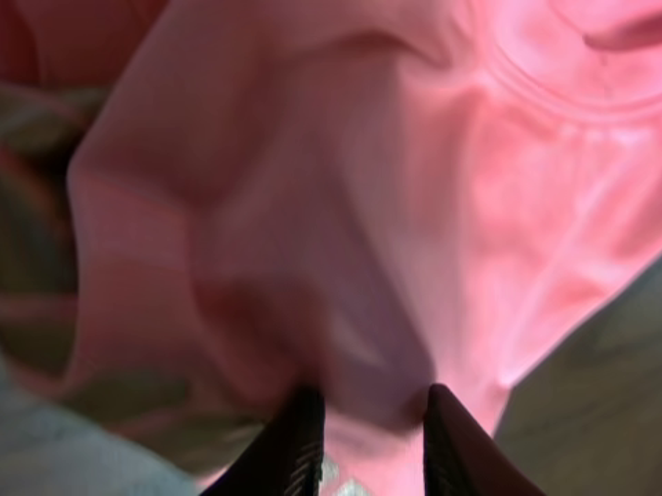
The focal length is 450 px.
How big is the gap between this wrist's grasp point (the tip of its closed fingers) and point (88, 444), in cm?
7.5

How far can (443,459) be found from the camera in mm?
71

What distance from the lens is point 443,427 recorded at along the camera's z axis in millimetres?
72

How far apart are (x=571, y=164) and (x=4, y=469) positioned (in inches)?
7.04

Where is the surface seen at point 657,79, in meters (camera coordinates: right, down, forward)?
(0.115, -0.060, 0.148)

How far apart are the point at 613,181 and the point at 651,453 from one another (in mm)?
177

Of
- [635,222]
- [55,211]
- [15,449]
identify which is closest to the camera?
[55,211]

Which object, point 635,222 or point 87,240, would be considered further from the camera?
point 635,222

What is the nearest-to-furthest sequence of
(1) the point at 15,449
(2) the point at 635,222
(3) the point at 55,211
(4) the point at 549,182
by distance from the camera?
(3) the point at 55,211
(1) the point at 15,449
(4) the point at 549,182
(2) the point at 635,222

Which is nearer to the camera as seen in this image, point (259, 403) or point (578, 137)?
point (259, 403)

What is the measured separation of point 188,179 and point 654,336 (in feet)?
0.723

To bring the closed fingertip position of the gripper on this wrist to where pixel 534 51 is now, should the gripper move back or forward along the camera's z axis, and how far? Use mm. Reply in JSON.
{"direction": "forward", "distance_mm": 24}

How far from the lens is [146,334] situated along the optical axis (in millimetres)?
89

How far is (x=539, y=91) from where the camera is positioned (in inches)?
4.93

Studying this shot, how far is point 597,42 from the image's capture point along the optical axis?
0.432 ft

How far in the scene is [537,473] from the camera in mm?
197

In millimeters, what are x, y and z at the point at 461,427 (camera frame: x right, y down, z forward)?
(21, 29, 71)

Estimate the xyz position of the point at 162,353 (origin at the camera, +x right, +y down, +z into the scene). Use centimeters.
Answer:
(-3.3, 2.1, 9.1)

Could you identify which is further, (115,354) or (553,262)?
(553,262)

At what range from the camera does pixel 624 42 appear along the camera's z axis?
5.37 inches

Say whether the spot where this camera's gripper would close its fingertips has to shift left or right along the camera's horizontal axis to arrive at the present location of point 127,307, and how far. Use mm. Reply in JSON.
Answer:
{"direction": "left", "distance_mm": 44}

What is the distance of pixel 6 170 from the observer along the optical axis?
0.076 metres

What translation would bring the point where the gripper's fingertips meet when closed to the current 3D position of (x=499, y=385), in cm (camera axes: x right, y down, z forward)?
(5.1, 1.3, 5.3)

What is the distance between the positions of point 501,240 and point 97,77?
105 mm

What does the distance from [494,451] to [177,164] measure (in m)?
0.069

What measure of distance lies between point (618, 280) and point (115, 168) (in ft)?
0.595

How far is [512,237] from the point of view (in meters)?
0.130
